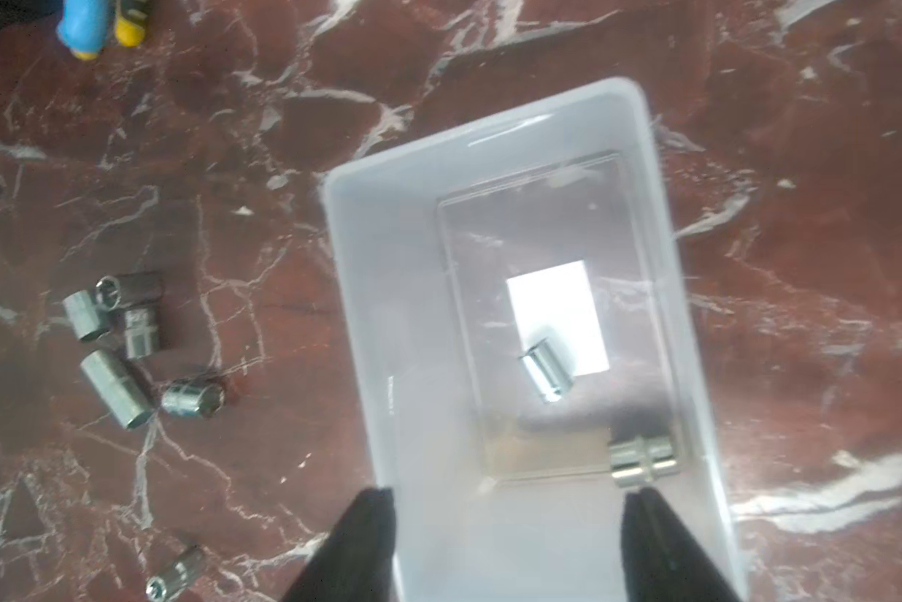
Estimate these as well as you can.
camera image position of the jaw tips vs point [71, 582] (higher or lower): higher
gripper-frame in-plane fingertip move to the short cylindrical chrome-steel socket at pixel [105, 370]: 0.234 m to the left, 0.108 m down
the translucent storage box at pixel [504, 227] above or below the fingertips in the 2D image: above
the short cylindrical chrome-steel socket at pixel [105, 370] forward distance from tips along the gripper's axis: 0.158 m
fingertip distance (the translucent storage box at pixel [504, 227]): 0.141 m
